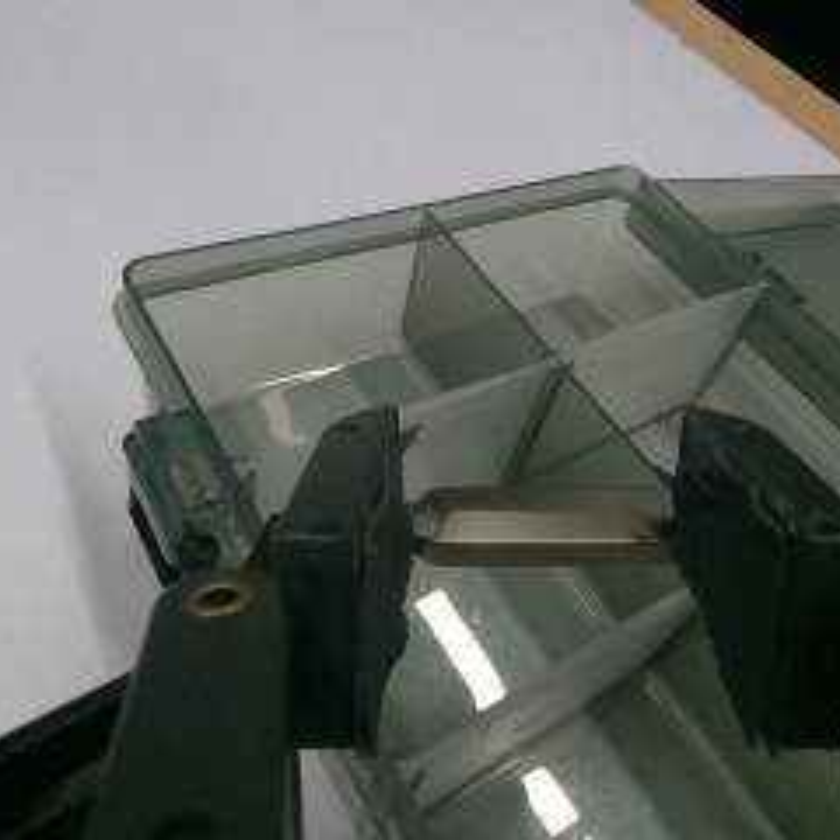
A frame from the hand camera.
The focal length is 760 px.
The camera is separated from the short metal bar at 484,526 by 9 centimetres.
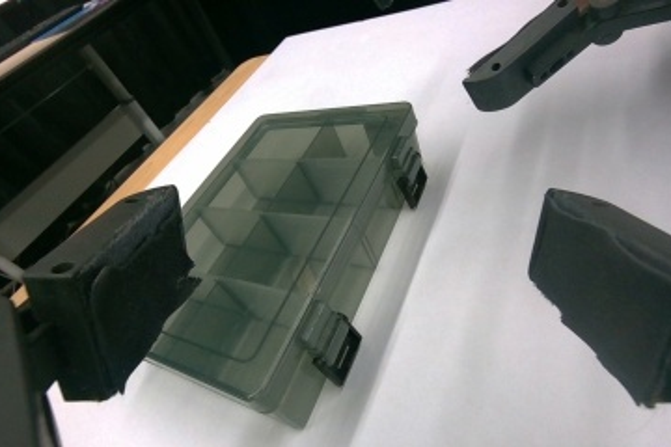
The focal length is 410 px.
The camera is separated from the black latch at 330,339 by 18 centimetres.
